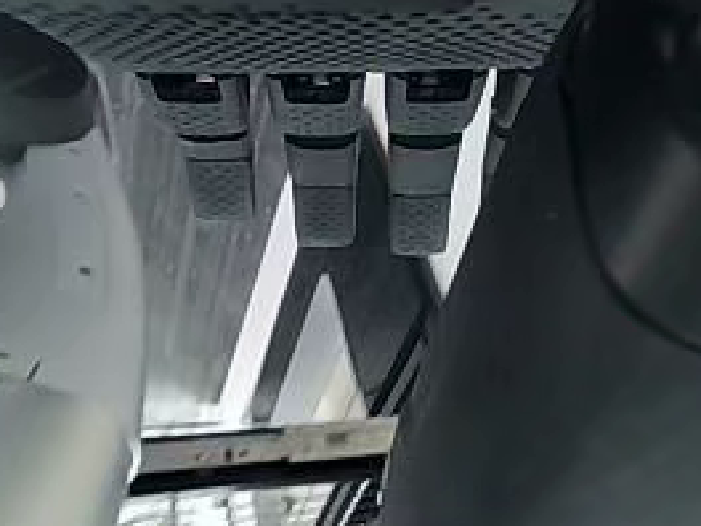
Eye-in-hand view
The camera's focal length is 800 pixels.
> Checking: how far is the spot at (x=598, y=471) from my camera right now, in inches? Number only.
2.5
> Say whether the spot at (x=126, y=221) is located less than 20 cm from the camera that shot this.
No
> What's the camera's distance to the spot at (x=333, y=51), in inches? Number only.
4.2
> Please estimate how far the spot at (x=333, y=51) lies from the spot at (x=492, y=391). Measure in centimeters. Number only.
5.6
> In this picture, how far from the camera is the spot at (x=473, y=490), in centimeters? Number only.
7.2
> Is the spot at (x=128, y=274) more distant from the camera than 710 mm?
No
